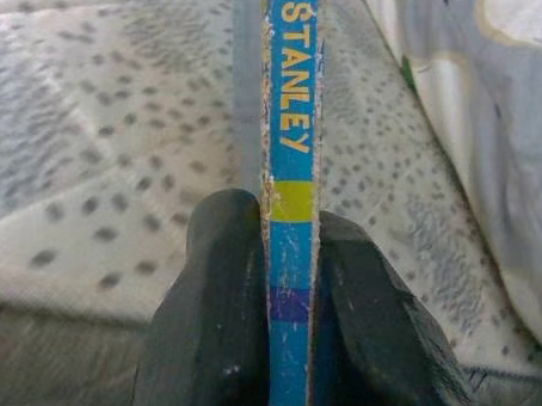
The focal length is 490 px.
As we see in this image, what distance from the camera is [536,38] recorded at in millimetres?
392

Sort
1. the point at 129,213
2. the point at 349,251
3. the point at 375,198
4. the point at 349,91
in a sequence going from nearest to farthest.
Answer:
the point at 349,251 < the point at 129,213 < the point at 375,198 < the point at 349,91

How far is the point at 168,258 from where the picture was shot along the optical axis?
0.217 metres

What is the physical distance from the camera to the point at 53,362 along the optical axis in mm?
188

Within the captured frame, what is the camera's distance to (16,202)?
189mm

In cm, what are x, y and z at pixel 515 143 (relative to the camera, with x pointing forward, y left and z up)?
(36.2, -17.7, 4.3)

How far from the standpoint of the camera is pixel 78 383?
198 millimetres

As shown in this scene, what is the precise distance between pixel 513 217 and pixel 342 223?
0.309 metres

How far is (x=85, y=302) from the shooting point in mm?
186

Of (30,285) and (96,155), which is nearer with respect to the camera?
(30,285)

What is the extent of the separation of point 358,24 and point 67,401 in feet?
1.534

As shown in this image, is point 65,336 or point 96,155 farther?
point 96,155

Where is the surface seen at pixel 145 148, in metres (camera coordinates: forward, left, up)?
(0.243, 0.064, 0.027)

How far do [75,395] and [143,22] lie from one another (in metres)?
0.219

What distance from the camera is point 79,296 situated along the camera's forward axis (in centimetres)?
18.6

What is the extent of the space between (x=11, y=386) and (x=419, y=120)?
16.26 inches

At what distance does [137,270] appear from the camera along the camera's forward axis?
0.672 ft

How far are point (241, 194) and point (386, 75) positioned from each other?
0.445 meters

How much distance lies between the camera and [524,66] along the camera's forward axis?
1.256ft

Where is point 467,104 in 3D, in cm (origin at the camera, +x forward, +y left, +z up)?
(41.6, -16.5, 8.3)

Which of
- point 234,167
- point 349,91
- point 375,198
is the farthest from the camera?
point 349,91

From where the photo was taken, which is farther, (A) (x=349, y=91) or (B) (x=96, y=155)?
(A) (x=349, y=91)
